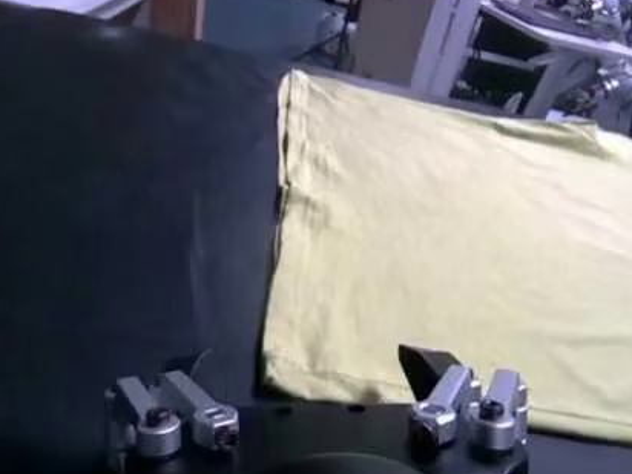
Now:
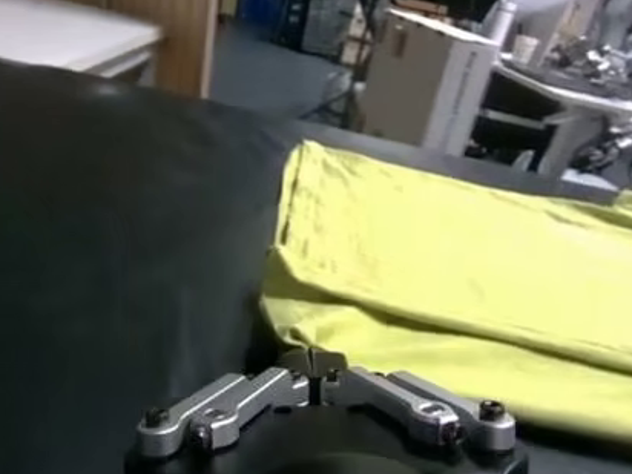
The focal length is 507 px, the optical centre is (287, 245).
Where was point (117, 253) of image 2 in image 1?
[139, 171]
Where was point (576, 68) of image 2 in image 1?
[571, 7]
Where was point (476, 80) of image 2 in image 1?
[462, 21]
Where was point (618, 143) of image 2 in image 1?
[606, 85]
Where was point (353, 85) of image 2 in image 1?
[346, 25]
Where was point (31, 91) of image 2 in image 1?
[44, 33]
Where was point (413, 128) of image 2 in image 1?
[402, 69]
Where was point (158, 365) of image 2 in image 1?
[180, 249]
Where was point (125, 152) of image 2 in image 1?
[135, 89]
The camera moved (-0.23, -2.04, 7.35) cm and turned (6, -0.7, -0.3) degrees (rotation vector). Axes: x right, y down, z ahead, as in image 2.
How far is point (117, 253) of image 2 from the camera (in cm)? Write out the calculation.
Same point in image 1: (139, 171)
Lens distortion: small
With the camera's turn undone = (139, 171) rotated by (-6, 0.7, 0.3) degrees = (147, 224)
Parallax in x = 147 − 117 = 30 px
Pixels from centre = 147 − 287 = -140 px
Depth = (focal length × move right − pixels from centre × move ahead) / parallax = (507 × (-0.23) − (-140) × 7.35) / 30 = (-116.61 − (-1029)) / 30 = 912.39 / 30 = 30.4 cm
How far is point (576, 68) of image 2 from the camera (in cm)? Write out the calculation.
Same point in image 1: (571, 7)
Lens distortion: small
With the camera's turn undone = (571, 7) rotated by (-6, 0.7, 0.3) degrees = (568, 69)
Parallax in x = 568 − 576 = -8 px, too small to triangulate
Estimated depth ≈ 246.4 cm
